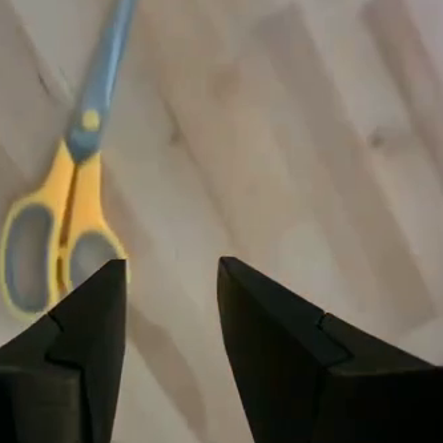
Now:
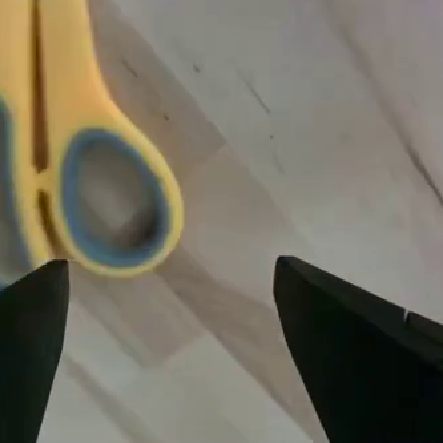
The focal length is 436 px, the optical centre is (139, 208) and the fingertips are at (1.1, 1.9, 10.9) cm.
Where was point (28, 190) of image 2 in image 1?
[54, 256]
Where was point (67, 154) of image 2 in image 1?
[77, 241]
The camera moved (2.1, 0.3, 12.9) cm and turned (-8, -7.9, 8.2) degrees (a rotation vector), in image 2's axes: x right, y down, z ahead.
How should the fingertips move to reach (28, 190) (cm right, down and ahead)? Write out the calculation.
In image 1: (54, 256)
Lens distortion: small
Corrected for the turn = (54, 256) rotated by (8, 7.9, -8.2) degrees = (119, 202)
Disparity in x = 119 - 28 = 91 px
Pixels from centre = 119 - 139 = -20 px
Depth = (focal length * move right - pixels from centre * move ahead) / disparity = (436 * 2.1 - (-20) * 12.9) / 91 = (915.6 - (-258)) / 91 = 1173.6 / 91 = 12.9 cm
Right of the camera = (x - centre x) * depth / focal length = (28 - 139) * 12.9 / 436 = -3.3 cm
Down from the camera = (y - centre y) * depth / focal length = (190 - 208) * 12.9 / 436 = -0.5 cm
Offset = (right, down, depth) - fingertips = (-3.3, -0.5, 12.9) - (1.1, 1.9, 10.9) = (-4.4, -2.4, 2.0) cm
Between the fingers? no
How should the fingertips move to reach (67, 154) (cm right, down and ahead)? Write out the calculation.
In image 1: (77, 241)
Lens distortion: small
Corrected for the turn = (77, 241) rotated by (8, 7.9, -8.2) degrees = (138, 184)
Disparity in x = 138 - 67 = 71 px
Pixels from centre = 138 - 139 = -1 px
Depth = (focal length * move right - pixels from centre * move ahead) / disparity = (436 * 2.1 - (-1) * 12.9) / 71 = (915.6 - (-12.9)) / 71 = 928.5 / 71 = 13.1 cm
Right of the camera = (x - centre x) * depth / focal length = (67 - 139) * 13.1 / 436 = -2.2 cm
Down from the camera = (y - centre y) * depth / focal length = (154 - 208) * 13.1 / 436 = -1.6 cm
Offset = (right, down, depth) - fingertips = (-2.2, -1.6, 13.1) - (1.1, 1.9, 10.9) = (-3.3, -3.5, 2.2) cm
Between the fingers? no
